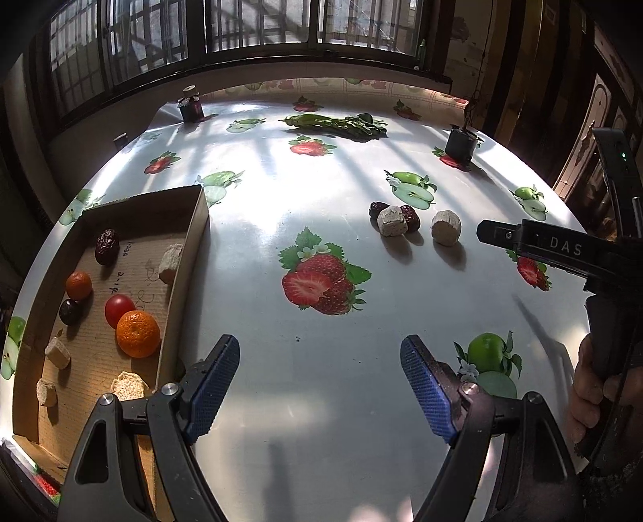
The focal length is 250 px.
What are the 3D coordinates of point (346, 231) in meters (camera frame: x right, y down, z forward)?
(0.026, -0.039, 0.243)

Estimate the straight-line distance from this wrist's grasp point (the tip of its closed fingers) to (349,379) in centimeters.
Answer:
5.1

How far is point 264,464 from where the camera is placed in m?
0.117

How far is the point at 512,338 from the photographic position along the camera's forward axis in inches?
6.84

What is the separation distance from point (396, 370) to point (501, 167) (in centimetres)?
50.5

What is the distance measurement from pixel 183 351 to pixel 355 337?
0.131 metres

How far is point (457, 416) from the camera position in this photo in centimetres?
6.1

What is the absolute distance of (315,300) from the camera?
0.638 feet

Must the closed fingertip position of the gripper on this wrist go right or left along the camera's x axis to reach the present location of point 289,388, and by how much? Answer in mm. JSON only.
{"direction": "left", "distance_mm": 20}

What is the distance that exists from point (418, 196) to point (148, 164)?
18.14 inches

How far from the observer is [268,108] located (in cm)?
51.0

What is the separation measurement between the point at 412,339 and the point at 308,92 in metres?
0.650

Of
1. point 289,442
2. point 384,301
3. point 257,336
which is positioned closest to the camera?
point 289,442

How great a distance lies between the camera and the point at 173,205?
0.233 metres

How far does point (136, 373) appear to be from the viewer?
139 millimetres

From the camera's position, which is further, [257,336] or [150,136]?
[150,136]

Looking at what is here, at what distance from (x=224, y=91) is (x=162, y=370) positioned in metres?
0.700

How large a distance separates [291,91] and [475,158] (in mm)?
482

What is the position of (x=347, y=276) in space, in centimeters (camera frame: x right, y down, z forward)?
(2.3, 0.5, 21.0)

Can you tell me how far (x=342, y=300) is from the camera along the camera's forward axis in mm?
195

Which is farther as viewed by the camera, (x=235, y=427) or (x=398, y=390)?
(x=398, y=390)

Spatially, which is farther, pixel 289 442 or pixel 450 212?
pixel 450 212

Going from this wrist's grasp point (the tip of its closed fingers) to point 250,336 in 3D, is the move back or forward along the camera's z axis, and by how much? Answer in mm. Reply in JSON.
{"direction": "forward", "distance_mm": 42}

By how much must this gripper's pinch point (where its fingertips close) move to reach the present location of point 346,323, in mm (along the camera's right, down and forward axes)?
(20, 5, 52)

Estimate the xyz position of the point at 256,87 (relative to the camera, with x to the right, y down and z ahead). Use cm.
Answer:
(-17.3, -49.3, 51.3)

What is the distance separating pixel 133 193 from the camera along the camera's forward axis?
28.8 cm

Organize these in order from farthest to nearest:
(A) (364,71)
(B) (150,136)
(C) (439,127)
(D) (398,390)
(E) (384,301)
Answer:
1. (A) (364,71)
2. (C) (439,127)
3. (B) (150,136)
4. (E) (384,301)
5. (D) (398,390)
